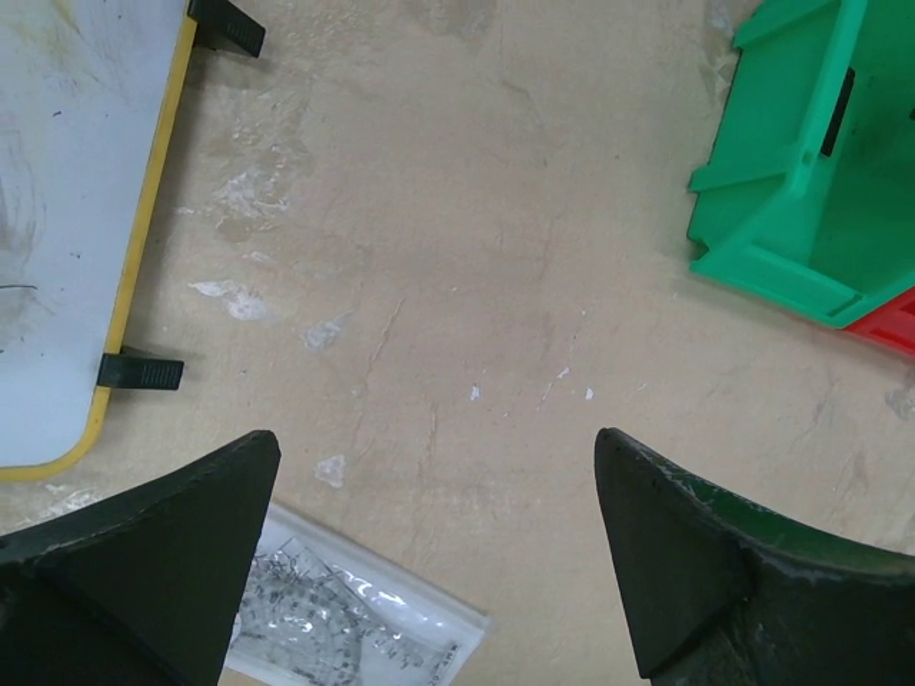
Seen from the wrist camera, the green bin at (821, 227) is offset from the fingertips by 9.8 in to the right.
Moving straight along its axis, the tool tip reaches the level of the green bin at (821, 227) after 8.8 in.
